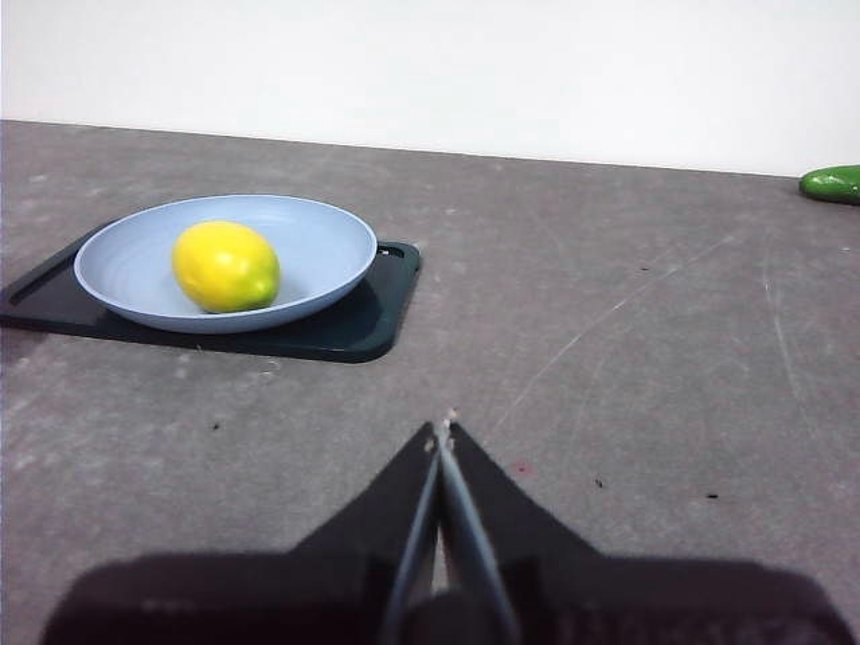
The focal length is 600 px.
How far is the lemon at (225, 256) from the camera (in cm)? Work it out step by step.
Physical size ≈ 5.8 cm
Opposite edges: (225, 222), (225, 311)
Apparent size = 311 - 222 = 89 px
Depth = focal length * physical size / apparent size = 600 * 5.8 / 89 = 39.1 cm
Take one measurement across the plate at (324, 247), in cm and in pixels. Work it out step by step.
Physical size ≈ 19.0 cm
Opposite edges: (74, 264), (370, 264)
Apparent size = 370 - 74 = 296 px
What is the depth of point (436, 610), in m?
0.09
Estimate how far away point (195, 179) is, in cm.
63.8
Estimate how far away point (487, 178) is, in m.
0.68
